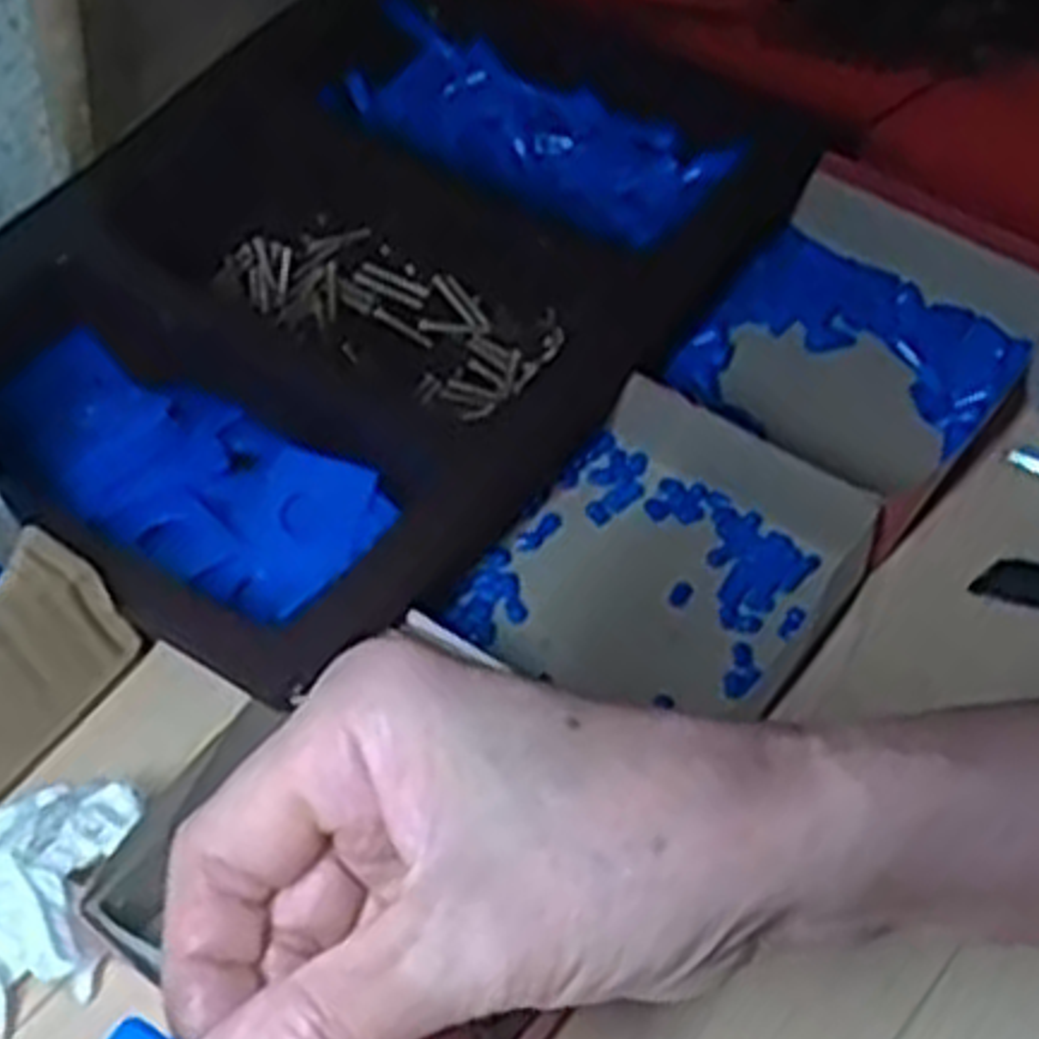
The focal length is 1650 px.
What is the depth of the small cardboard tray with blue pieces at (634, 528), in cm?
51.6
